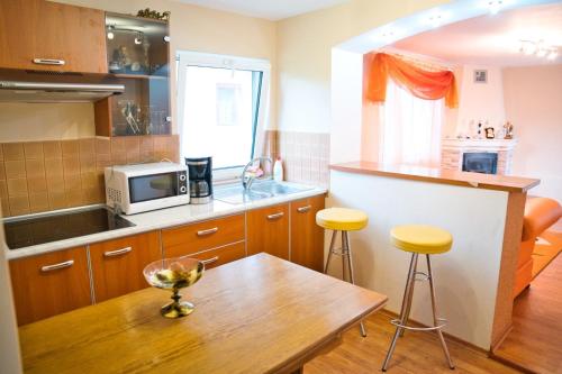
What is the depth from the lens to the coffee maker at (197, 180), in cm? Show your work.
Edge pixels: (199, 156), (201, 204)
Actual size across the line of sight ≈ 34.2 cm
Size in pixels = sqrt((201 - 199)^2 + (204 - 156)^2) = 48 px
Focal length ≈ 400 px
Depth = focal length * actual size / size in pixels = 400 * 34.2 / 48 = 285.0 cm
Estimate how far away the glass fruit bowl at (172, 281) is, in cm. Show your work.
Edge pixels: (143, 270), (204, 270)
Actual size across the line of sight ≈ 22.0 cm
Size in pixels = 204 - 143 = 61 px
Depth = focal length * actual size / size in pixels = 400 * 22.0 / 61 = 144.3 cm
